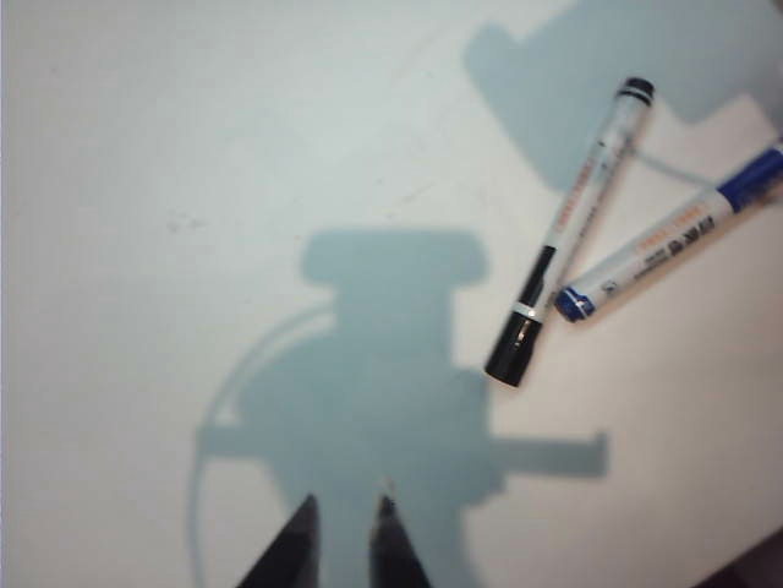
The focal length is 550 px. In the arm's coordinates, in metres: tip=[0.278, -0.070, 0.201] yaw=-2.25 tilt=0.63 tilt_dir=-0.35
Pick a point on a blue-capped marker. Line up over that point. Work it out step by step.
Blue-capped marker: pixel (694, 219)
Where the gripper would land: (465, 408)
Error right in the image ~ 0.097 m
Error up in the image ~ 0.085 m
Image right, in the arm's axes = (cos(yaw), sin(yaw)) = (cos(-2.25), sin(-2.25)) = (-0.628, -0.778)
Image up, in the arm's axes = (-sin(yaw), cos(yaw)) = (0.778, -0.628)
Move = error right * image right + error up * image up = 0.097 * (-0.628, -0.778) + 0.085 * (0.778, -0.628) = (0.005, -0.129) m
Goal = tip + move = (0.278, -0.070) + (0.005, -0.129) = (0.283, -0.199) m
Length of the move = sqrt(0.005**2 + (-0.129)**2) = 0.129 m
Lined up to begin with (within 0.02 m)? 0.129 >= 0.02, so no
